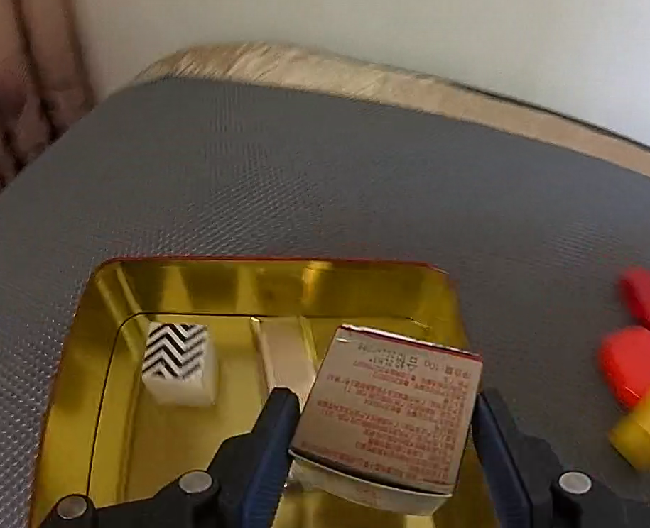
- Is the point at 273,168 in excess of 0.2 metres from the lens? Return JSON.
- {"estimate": true}
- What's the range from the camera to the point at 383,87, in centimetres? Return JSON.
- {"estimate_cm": 41.7}
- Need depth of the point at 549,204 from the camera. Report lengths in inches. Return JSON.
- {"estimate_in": 12.1}
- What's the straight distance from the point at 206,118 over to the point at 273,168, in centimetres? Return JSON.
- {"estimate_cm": 10.8}
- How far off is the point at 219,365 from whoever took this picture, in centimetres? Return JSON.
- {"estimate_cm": 21.6}
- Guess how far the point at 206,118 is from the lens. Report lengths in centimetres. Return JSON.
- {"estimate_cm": 38.0}
